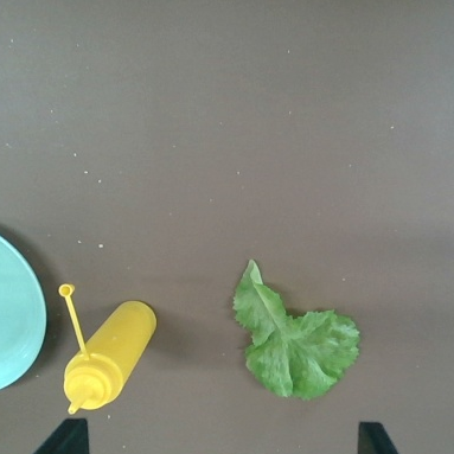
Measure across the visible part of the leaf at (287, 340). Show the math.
Real size ≈ 14.3 cm
Edge pixels: (234, 309), (343, 373)
Apparent size = √((343 - 234)² + (373 - 309)²) = 126 px
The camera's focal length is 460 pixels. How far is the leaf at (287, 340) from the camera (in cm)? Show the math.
Depth = focal length · real size / apparent size = 460 · 14.3 / 126 = 52.2 cm
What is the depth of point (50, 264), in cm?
48.9
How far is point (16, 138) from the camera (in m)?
0.458
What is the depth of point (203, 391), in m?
0.526
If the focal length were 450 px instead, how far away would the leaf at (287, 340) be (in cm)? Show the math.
Depth = focal length · real size / apparent size = 450 · 14.3 / 126 = 51.1 cm
